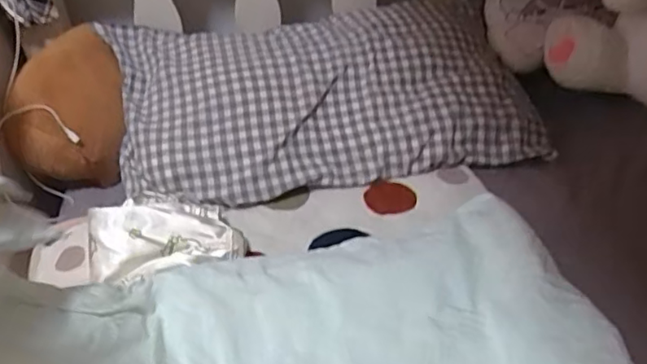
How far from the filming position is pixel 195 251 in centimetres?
79.5

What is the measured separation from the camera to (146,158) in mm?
886

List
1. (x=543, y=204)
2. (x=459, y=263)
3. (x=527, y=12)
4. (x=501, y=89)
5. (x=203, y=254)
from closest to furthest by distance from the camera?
1. (x=459, y=263)
2. (x=203, y=254)
3. (x=543, y=204)
4. (x=501, y=89)
5. (x=527, y=12)

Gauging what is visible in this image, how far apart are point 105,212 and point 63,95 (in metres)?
0.212

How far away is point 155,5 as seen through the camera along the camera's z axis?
1073 mm

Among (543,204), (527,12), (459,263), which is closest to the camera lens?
(459,263)

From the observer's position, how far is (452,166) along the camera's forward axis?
934 mm

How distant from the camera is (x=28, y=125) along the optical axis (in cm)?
88.2

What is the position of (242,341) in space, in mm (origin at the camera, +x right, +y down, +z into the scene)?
(-94, 181, 659)

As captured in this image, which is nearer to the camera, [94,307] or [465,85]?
[94,307]

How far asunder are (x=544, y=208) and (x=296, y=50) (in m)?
0.477

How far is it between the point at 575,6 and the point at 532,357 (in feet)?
2.388

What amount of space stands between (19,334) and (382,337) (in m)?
0.369

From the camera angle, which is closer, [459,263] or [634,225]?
[459,263]

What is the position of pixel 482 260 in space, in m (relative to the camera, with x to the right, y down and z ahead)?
(0.190, 0.095, 0.716)

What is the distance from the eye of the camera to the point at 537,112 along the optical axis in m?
0.979

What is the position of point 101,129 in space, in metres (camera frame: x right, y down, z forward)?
(-0.362, -0.086, 0.917)

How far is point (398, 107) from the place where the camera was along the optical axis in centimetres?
96.1

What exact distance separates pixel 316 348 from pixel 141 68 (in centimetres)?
60.8

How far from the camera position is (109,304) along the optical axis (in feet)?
2.121

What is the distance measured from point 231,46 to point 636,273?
0.701 m

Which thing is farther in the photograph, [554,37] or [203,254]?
[554,37]

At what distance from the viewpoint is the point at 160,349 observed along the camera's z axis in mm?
656
